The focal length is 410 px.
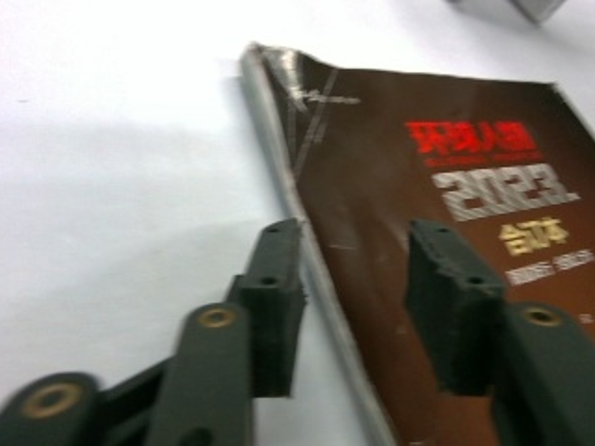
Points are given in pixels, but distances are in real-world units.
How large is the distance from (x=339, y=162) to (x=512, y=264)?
7.9 centimetres

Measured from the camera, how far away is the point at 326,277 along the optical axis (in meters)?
0.118

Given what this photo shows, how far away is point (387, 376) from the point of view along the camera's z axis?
111 millimetres

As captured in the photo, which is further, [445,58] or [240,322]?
[445,58]

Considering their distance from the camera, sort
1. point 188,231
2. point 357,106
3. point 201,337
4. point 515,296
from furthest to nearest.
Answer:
point 357,106 > point 515,296 > point 188,231 > point 201,337

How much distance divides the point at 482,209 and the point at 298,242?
105mm

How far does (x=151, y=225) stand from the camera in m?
0.119

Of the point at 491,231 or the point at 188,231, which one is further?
the point at 491,231

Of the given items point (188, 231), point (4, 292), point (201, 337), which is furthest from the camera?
point (188, 231)

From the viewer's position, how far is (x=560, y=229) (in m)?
0.174

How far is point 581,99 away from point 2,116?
319mm

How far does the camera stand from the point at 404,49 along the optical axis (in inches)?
8.49

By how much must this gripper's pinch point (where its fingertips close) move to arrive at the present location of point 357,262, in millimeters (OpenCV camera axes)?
(2, 5, 14)

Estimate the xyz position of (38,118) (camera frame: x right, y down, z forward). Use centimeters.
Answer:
(-7.7, -3.1, 12.5)

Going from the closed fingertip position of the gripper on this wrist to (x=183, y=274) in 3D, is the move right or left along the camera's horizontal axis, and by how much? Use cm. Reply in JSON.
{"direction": "left", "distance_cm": 4.9}

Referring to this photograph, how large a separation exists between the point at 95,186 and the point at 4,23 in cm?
7.0

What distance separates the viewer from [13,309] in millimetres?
98

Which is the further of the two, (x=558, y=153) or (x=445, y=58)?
(x=445, y=58)

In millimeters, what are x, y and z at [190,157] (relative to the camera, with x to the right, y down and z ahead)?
(-35, -22, 135)

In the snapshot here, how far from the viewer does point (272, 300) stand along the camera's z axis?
72mm

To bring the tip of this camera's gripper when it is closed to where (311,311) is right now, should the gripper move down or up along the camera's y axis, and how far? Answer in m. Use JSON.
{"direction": "down", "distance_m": 0.019}

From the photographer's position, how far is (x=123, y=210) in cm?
11.8

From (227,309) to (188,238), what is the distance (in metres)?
0.054

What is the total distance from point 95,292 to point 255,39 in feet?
0.413

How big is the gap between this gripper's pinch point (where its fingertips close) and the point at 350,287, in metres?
0.014

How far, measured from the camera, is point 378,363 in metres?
0.112

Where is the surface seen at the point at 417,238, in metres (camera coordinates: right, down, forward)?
(0.028, 0.004, 0.091)
